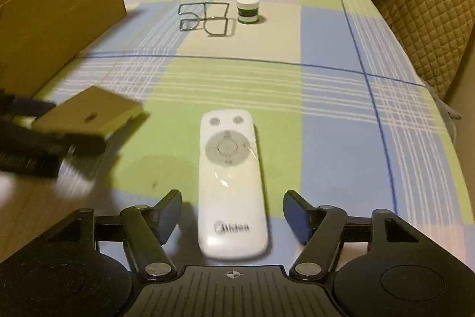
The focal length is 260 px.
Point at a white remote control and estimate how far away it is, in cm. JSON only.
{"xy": [232, 223], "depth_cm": 14.6}
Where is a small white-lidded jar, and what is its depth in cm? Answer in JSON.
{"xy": [247, 4], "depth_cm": 30.8}
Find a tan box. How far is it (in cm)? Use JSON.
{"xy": [29, 32], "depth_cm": 22.2}
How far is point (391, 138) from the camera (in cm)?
19.8
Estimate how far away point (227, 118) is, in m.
0.20
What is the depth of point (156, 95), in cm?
24.5
